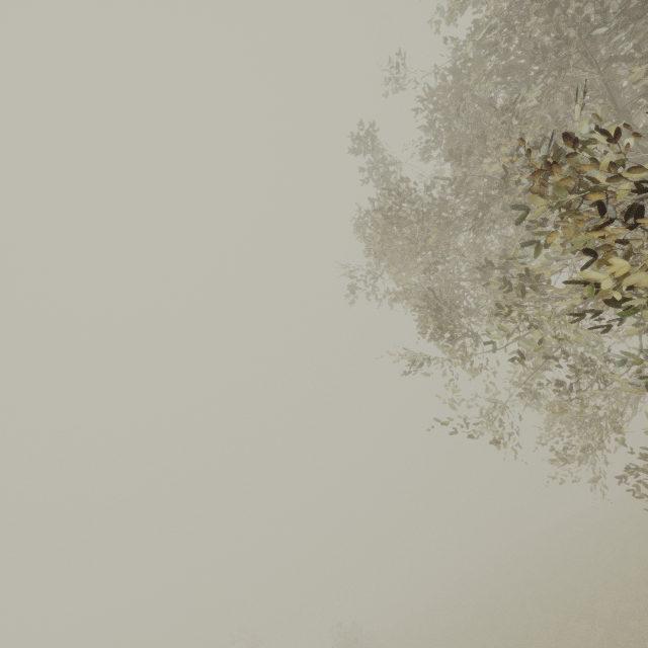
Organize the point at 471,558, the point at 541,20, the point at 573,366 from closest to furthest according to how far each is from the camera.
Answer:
the point at 573,366 → the point at 541,20 → the point at 471,558

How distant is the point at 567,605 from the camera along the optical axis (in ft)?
58.1

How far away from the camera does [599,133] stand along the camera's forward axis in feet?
7.26

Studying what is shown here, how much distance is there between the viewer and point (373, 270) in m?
9.38

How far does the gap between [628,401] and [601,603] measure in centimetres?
1459

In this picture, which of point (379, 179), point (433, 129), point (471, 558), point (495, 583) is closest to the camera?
point (433, 129)

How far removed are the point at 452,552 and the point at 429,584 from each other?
22.9 meters

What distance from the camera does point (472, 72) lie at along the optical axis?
568 cm

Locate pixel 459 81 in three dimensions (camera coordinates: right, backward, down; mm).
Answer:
(2563, -6145, -4599)

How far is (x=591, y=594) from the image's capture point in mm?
16703

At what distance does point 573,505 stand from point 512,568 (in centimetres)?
2467

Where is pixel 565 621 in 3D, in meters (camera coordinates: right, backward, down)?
(11.86, -15.91, 14.60)

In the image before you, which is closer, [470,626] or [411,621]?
[470,626]

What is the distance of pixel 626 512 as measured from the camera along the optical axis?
2767 cm

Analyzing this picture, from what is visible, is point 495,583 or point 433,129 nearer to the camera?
point 433,129

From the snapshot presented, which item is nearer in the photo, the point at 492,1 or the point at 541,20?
the point at 492,1
